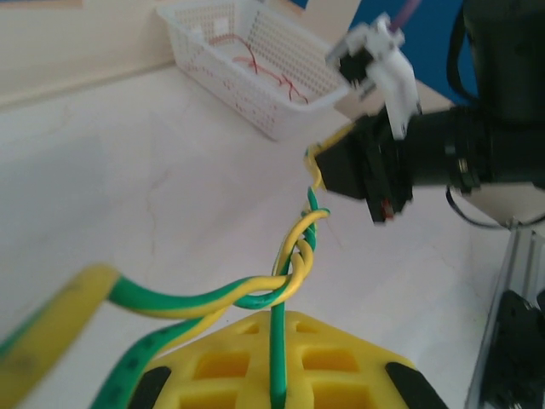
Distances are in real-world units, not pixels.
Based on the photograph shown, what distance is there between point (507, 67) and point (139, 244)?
381mm

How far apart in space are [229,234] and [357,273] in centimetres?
18.5

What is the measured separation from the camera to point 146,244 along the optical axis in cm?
40.3

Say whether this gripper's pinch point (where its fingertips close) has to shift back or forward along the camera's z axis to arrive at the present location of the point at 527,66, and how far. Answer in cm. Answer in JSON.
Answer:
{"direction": "forward", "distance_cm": 6.1}

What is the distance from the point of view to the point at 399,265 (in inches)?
19.64

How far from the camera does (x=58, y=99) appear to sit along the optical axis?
1.686 feet

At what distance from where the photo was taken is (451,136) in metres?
0.216

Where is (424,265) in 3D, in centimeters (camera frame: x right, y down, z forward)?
(23.3, 9.5, 51.4)

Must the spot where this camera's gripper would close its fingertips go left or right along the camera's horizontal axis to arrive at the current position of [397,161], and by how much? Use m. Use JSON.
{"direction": "right", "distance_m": 0.087}

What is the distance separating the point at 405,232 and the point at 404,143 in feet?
1.149

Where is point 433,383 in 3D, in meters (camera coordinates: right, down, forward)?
(0.191, 0.214, 0.394)

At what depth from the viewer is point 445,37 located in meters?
0.595

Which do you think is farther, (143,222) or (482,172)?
(143,222)

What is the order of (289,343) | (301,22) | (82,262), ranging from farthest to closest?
(301,22)
(82,262)
(289,343)

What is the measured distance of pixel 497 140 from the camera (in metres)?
0.201

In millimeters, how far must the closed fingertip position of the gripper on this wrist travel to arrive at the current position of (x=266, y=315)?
10

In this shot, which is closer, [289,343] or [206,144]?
[289,343]

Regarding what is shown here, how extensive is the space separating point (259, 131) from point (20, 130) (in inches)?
14.06

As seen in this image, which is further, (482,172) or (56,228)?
(56,228)

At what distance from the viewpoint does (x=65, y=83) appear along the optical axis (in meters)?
0.542

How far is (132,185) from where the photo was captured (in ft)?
1.481

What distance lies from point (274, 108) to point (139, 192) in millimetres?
242

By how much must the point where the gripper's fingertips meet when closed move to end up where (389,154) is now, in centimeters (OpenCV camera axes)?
(7.9, -6.9, 13.8)

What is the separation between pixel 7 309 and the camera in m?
0.317

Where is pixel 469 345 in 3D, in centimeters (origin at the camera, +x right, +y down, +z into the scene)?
(26.3, 18.9, 44.3)

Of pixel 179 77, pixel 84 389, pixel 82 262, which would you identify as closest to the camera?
pixel 84 389

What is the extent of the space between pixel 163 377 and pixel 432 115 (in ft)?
0.760
